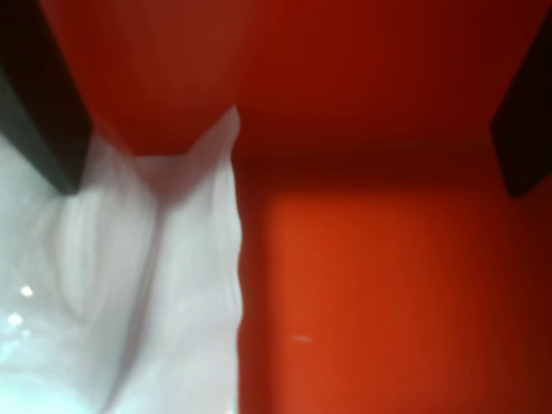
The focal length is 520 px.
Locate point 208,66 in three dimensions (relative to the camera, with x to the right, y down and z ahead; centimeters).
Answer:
(-1.4, -2.8, 11.0)

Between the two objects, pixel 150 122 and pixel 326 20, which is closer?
pixel 326 20

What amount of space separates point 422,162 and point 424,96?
17 millimetres

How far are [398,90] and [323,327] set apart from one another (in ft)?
0.172

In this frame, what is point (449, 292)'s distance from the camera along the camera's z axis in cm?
10.4

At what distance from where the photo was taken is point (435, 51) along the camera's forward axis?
99mm

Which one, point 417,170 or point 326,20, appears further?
point 417,170

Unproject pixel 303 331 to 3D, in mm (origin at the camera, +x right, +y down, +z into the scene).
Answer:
(5, 25, 101)

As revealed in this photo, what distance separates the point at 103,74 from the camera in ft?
0.364

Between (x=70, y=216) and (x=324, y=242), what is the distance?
2.05 inches

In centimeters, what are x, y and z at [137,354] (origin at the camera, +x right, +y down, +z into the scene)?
(-2.4, 2.6, 9.1)

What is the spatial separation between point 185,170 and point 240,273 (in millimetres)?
30

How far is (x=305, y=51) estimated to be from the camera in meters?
0.107

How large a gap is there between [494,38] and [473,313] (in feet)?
0.167

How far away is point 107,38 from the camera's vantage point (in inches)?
4.11

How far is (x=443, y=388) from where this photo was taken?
93 millimetres

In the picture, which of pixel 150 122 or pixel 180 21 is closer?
pixel 180 21

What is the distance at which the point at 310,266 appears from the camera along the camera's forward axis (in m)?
0.109

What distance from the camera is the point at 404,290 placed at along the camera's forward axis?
0.105 metres

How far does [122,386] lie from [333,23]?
0.076 m

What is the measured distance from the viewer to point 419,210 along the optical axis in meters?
0.115
